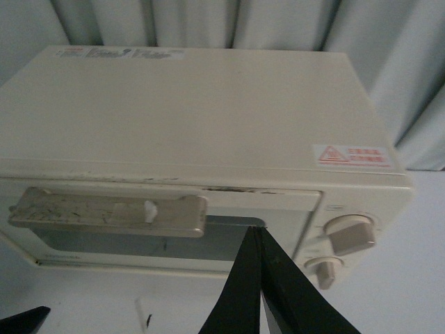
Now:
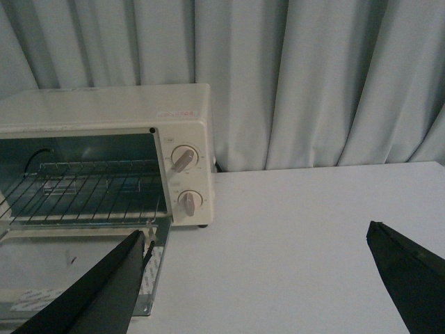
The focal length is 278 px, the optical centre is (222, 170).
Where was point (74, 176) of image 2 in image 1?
hidden
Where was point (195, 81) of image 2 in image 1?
[323, 48]
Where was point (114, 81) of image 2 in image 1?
[192, 40]
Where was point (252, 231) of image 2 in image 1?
[389, 292]
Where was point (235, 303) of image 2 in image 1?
out of view
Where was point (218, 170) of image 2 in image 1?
hidden
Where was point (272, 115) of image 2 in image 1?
[428, 109]
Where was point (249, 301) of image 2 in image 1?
out of view
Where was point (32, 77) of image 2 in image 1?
[57, 25]
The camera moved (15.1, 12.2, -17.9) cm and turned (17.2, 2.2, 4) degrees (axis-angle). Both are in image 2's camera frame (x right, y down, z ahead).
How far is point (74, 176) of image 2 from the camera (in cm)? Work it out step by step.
In image 1: hidden, so can't triangulate
Depth by eye ≈ 52.7 cm
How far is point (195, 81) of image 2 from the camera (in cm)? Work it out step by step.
In image 1: (323, 48)
Lens distortion: small
Without the rotation = (323, 48) rotated by (-17.2, -2.2, -4) degrees = (298, 134)
Parallax in x = 298 − 195 = 103 px
Pixels from centre = 298 − 222 = 76 px
Depth = (focal length × move right − pixels from centre × move ahead) ÷ parallax = (278 × 15.1 − 76 × (-17.9)) ÷ 103 = (4197.8 − (-1360.4)) ÷ 103 = 5558.2 ÷ 103 = 54.0 cm
